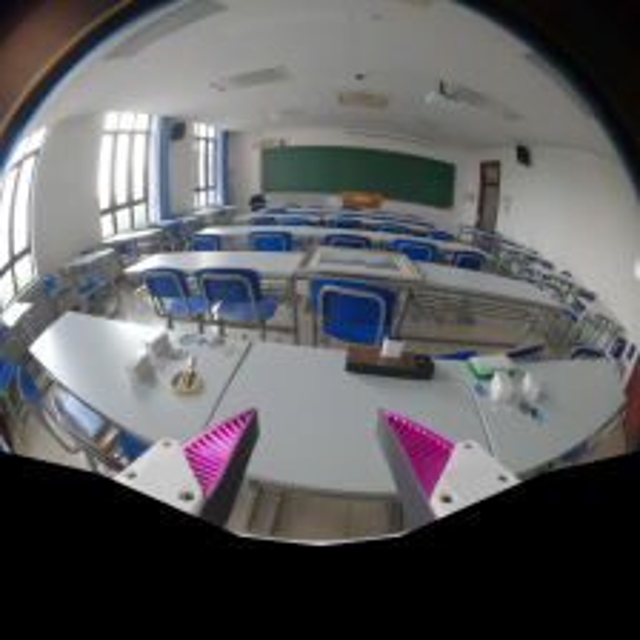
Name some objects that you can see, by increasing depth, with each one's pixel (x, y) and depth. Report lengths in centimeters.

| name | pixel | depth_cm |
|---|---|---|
| yellow tape dispenser | [187, 381] | 53.5 |
| blue chair | [347, 310] | 113.5 |
| blue chair | [232, 295] | 127.6 |
| blue chair | [170, 292] | 129.4 |
| framed picture | [321, 258] | 136.9 |
| blue chair | [472, 261] | 188.6 |
| blue chair | [418, 250] | 193.2 |
| blue chair | [198, 241] | 197.9 |
| blue chair | [258, 241] | 208.7 |
| green chalkboard | [327, 170] | 587.9 |

